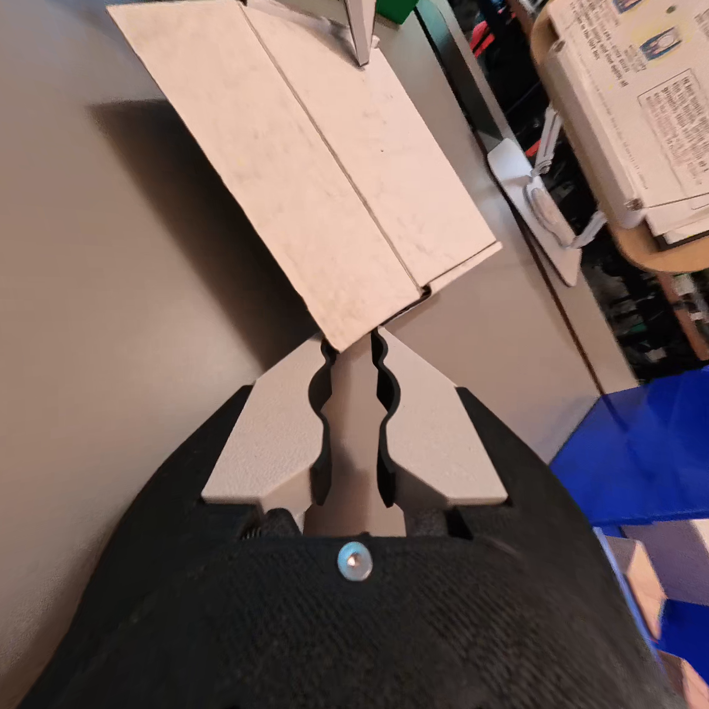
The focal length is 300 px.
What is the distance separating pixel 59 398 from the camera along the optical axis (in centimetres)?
9.7

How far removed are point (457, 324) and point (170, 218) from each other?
201 millimetres

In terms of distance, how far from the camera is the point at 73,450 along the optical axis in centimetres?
9.4

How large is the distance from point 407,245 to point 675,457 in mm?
208

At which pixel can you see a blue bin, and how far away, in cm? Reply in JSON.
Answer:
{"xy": [633, 441], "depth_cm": 22.4}

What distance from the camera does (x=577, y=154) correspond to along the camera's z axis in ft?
1.061

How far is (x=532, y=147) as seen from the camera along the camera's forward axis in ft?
4.542

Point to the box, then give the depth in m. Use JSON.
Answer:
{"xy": [307, 172], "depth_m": 0.124}

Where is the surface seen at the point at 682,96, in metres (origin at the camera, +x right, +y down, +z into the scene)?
(0.308, -0.243, 0.280)

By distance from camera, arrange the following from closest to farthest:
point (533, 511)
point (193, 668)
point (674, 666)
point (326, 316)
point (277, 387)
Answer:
1. point (193, 668)
2. point (533, 511)
3. point (277, 387)
4. point (326, 316)
5. point (674, 666)

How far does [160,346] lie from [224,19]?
0.140 metres

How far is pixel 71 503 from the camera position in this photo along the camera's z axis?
0.297 feet

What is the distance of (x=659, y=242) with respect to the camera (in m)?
0.287

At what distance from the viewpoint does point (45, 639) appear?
0.262 ft

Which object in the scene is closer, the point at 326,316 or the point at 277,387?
the point at 277,387

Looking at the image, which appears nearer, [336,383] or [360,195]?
[360,195]

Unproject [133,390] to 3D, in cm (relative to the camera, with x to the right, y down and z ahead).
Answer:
(-8.0, 1.3, 10.8)

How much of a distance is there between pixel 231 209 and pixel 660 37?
447 millimetres

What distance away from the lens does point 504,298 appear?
30.2 cm
